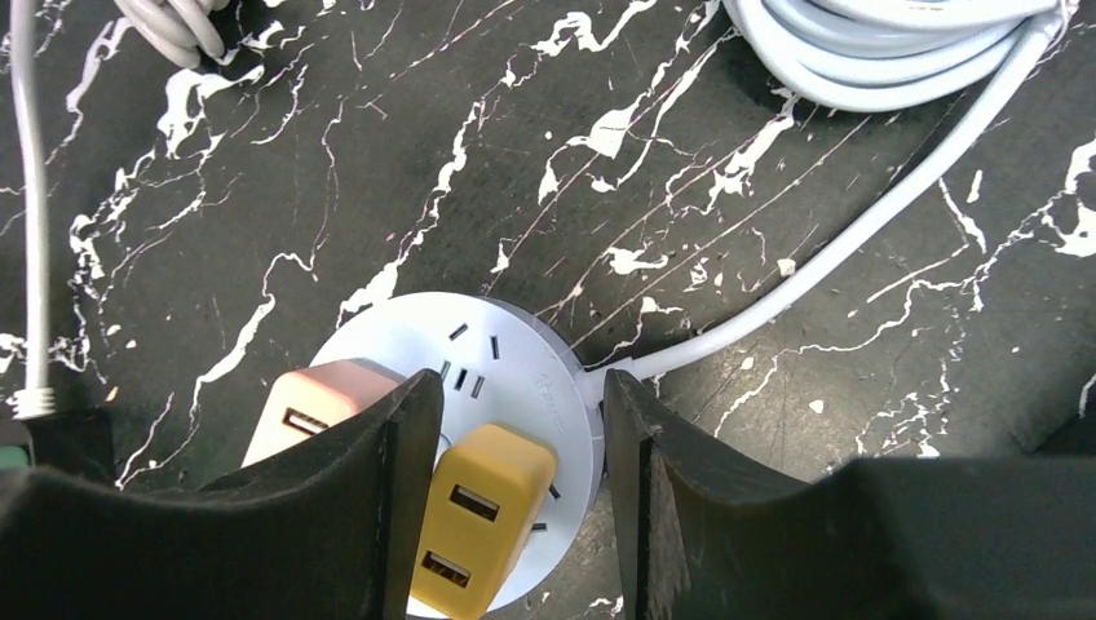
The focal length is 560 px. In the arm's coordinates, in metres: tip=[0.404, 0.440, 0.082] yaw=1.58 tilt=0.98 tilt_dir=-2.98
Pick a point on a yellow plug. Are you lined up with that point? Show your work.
Yellow plug: at (496, 470)
Spot straight below the gripper: (542, 379)
Error right in the image: about -0.005 m
Error up in the image: about -0.022 m
Image right, in the arm's axes = (cos(yaw), sin(yaw)) = (cos(1.58), sin(1.58)) = (-0.009, 1.000)
Image up, in the arm's axes = (-sin(yaw), cos(yaw)) = (-1.000, -0.009)
Move = error right * image right + error up * image up = -0.005 * (-0.009, 1.000) + (-0.022) * (-1.000, -0.009) = (0.022, -0.005) m
Target = tip + move = (0.404, 0.440) + (0.022, -0.005) = (0.426, 0.435) m
Distance to move = sqrt(0.022^2 + (-0.005)^2) = 0.023 m
Lined up (within 0.02 m)? 0.023 >= 0.02, so no
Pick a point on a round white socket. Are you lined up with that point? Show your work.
Round white socket: at (508, 367)
Spot straight below the gripper: (542, 379)
Error right in the image: about -0.011 m
Error up in the image: about 0.004 m
Image right, in the arm's axes = (cos(yaw), sin(yaw)) = (cos(1.58), sin(1.58)) = (-0.009, 1.000)
Image up, in the arm's axes = (-sin(yaw), cos(yaw)) = (-1.000, -0.009)
Move = error right * image right + error up * image up = -0.011 * (-0.009, 1.000) + 0.004 * (-1.000, -0.009) = (-0.004, -0.011) m
Target = tip + move = (0.404, 0.440) + (-0.004, -0.011) = (0.400, 0.429) m
Distance to move = sqrt((-0.004)^2 + (-0.011)^2) = 0.012 m
Lined up (within 0.02 m)? 0.012 < 0.02, so yes
